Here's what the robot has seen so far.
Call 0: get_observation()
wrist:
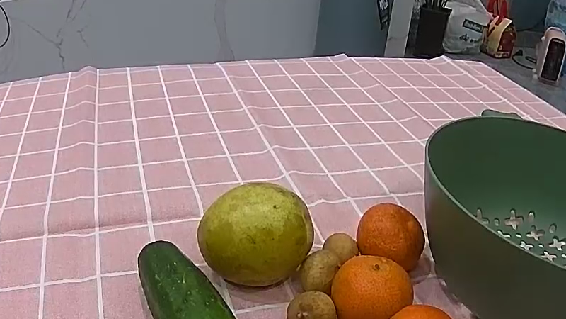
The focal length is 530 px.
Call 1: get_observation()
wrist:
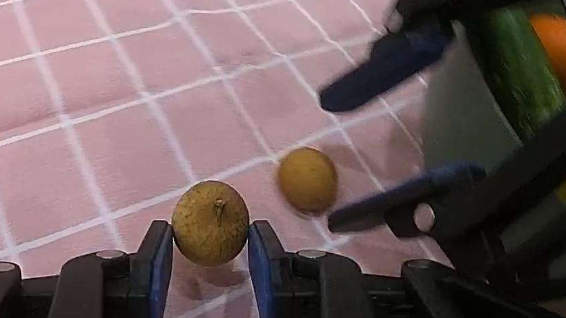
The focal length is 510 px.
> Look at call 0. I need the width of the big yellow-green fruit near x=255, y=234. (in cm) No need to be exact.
7cm
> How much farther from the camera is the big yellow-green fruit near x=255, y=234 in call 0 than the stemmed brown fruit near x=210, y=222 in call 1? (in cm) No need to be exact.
14cm
